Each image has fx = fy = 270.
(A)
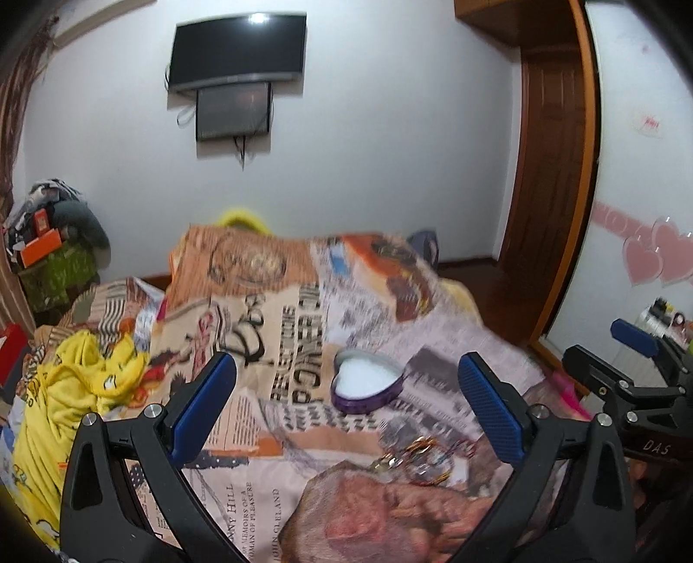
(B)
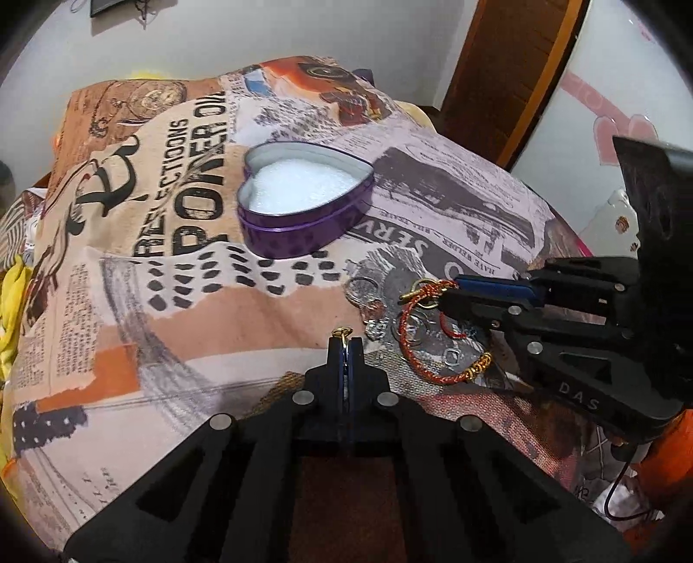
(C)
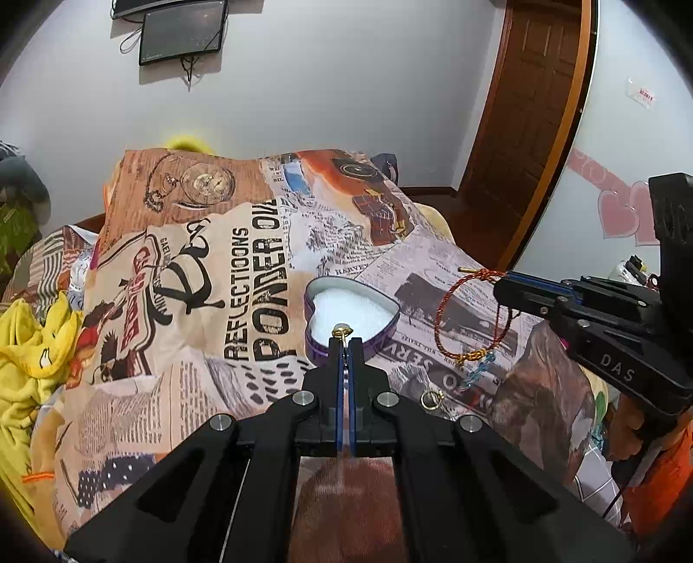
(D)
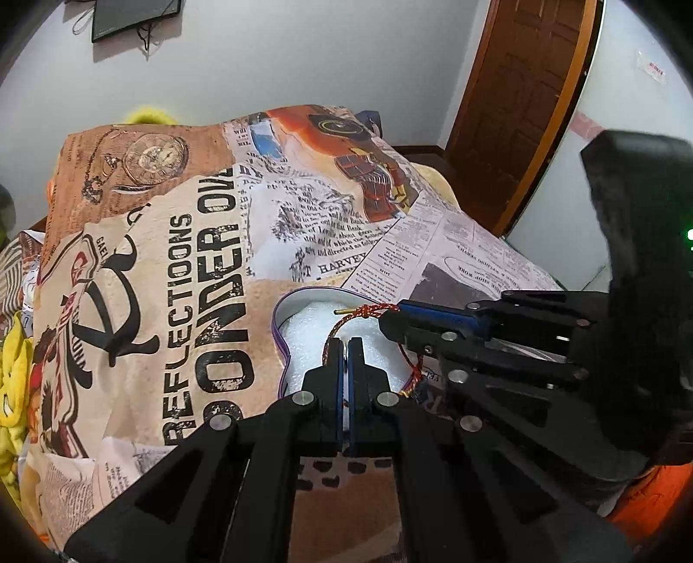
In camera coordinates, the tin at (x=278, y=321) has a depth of 17 centimetres.
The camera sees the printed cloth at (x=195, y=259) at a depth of 20 centimetres.
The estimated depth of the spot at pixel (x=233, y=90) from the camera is 93 centimetres.
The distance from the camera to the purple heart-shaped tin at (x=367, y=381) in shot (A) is 34 centimetres.
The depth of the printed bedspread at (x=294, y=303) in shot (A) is 49 centimetres.
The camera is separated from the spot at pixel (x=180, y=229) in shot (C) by 40 centimetres.
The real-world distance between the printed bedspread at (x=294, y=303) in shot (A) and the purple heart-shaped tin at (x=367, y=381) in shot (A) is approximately 22 centimetres.
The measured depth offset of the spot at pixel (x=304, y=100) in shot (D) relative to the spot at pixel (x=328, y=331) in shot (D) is 99 centimetres.
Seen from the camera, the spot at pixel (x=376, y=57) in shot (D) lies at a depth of 113 centimetres.
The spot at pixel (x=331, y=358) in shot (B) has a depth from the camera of 10 centimetres.
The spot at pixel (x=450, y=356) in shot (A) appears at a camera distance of 40 centimetres.
